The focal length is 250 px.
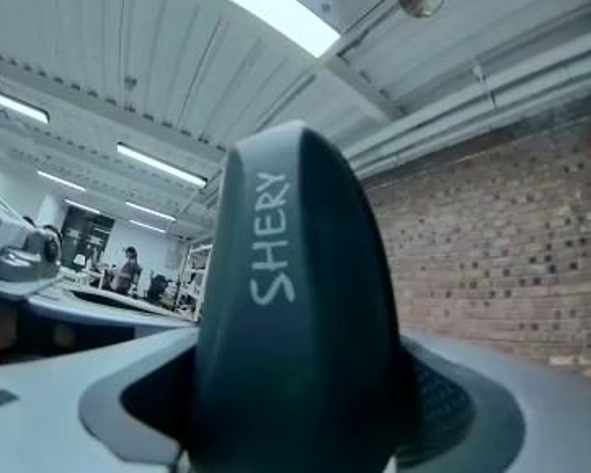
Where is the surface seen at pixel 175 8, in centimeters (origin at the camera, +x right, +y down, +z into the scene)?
(-81.3, -148.2, 113.9)

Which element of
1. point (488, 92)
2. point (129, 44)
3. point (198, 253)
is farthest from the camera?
point (198, 253)

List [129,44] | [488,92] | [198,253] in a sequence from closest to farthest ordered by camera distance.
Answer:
[488,92] < [129,44] < [198,253]

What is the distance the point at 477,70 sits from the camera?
989 mm

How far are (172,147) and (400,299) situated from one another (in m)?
2.760

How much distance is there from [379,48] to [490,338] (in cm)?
188.0

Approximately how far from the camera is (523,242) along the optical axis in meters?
1.076

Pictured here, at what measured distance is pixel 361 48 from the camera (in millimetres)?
1309

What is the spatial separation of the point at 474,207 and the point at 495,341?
812 mm

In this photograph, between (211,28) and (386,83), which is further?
(386,83)

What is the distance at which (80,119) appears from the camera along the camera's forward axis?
248.6 centimetres

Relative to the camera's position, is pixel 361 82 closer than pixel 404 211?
Yes

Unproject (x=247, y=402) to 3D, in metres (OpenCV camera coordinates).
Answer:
(-0.019, 0.066, 0.089)

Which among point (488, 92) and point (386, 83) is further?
point (386, 83)

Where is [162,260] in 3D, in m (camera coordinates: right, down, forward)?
(-2.857, 0.552, 4.977)

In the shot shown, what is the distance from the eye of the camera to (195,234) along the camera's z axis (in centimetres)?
480.7

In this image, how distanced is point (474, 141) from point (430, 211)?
601mm

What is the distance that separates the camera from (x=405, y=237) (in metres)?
1.758

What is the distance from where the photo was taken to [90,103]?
78.55 inches

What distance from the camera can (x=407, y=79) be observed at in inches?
57.74

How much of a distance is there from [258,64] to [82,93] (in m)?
2.122

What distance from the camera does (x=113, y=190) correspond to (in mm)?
4191

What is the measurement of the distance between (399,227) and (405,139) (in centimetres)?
66.9
